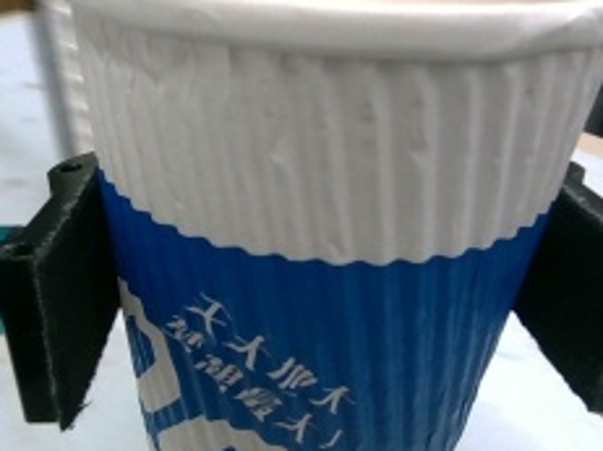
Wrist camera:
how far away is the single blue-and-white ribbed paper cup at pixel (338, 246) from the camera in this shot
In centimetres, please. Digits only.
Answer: 6.4
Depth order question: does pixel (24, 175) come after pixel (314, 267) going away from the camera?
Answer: yes
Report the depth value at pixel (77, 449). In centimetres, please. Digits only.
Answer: 19.3
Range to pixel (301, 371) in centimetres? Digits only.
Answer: 7.4
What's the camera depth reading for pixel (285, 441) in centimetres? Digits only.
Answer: 8.1
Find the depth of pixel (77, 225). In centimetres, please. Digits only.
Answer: 7.9
